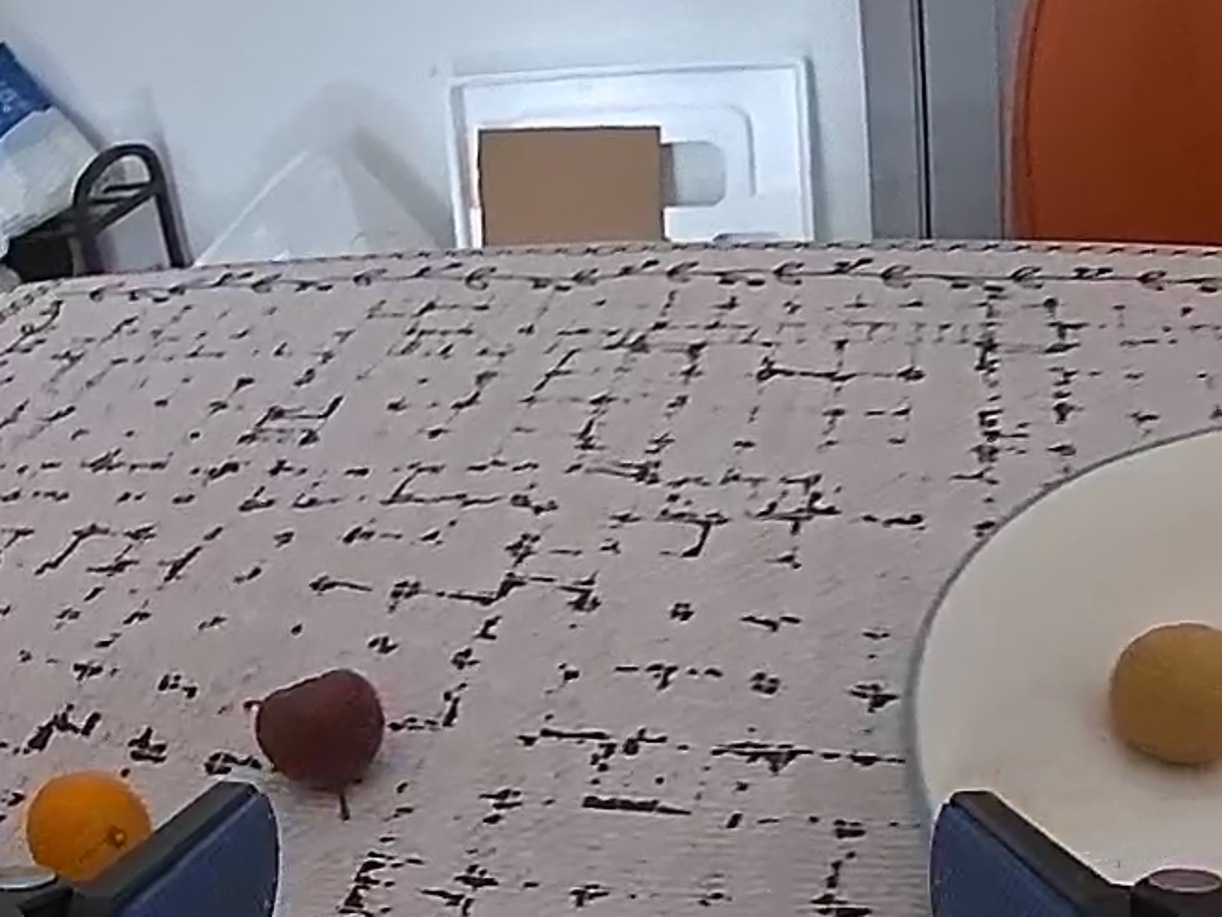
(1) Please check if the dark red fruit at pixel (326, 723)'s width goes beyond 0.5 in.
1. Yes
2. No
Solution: 1
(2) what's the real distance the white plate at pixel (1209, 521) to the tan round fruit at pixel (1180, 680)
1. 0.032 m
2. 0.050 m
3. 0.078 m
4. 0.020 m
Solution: 2
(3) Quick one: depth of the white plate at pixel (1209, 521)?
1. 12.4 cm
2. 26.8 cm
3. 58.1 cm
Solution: 2
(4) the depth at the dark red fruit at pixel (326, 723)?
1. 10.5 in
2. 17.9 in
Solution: 1
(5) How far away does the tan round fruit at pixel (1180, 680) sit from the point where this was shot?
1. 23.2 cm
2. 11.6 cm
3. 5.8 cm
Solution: 1
